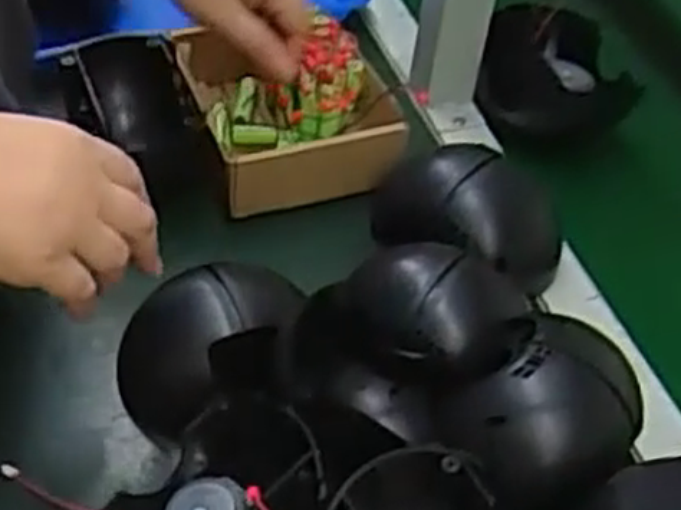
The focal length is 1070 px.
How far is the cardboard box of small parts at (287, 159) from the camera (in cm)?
79.7
